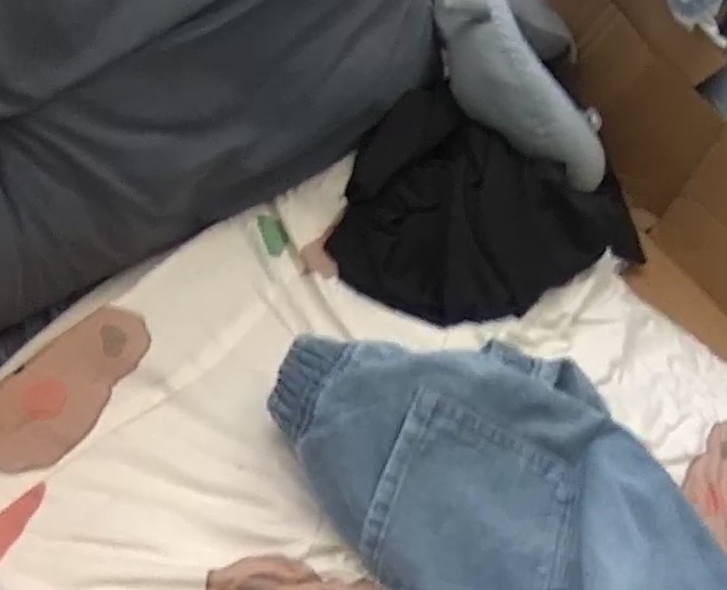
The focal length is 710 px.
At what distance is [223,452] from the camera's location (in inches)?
20.74

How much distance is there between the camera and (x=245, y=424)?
54.6 centimetres

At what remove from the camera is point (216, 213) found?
664mm

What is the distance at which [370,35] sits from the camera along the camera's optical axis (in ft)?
2.129

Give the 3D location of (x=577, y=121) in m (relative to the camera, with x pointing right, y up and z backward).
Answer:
(0.214, 0.187, -0.703)

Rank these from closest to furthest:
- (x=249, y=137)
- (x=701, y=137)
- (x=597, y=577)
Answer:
(x=597, y=577), (x=249, y=137), (x=701, y=137)

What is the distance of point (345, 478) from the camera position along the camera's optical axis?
19.10 inches

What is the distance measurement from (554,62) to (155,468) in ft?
2.219

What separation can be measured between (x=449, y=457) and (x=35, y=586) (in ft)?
1.026

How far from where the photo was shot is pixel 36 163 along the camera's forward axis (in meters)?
0.502

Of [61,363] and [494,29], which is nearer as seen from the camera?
[61,363]

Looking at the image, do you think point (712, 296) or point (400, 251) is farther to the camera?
point (712, 296)

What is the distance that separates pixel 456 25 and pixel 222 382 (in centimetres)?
41.5

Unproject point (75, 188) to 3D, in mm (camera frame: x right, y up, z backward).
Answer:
(-228, 93, -531)

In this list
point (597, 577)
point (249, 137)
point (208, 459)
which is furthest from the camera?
point (249, 137)

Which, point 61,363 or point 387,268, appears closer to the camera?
point 61,363

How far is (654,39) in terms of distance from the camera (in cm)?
77.8

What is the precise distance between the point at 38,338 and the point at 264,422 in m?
0.212

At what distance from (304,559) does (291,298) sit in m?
0.240

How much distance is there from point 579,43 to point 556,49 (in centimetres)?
3.6

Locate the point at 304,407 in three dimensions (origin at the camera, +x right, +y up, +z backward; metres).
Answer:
(-0.042, -0.079, -0.503)

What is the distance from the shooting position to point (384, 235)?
2.205 ft

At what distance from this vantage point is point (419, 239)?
67.0cm
